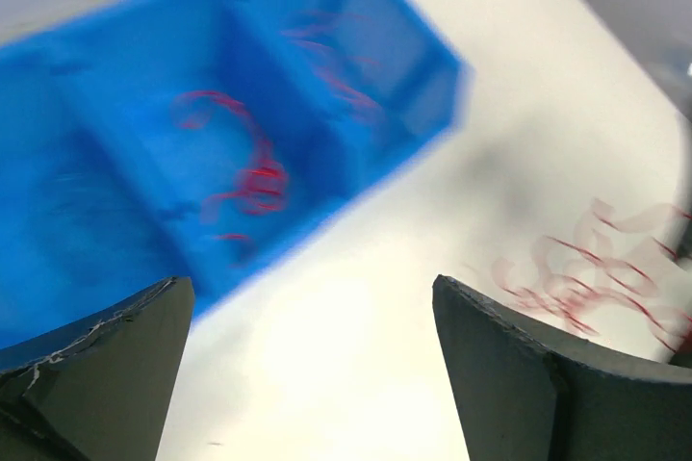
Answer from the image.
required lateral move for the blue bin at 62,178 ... left
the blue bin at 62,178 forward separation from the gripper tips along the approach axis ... 0.202 m
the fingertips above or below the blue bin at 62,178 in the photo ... below
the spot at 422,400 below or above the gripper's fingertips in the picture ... below
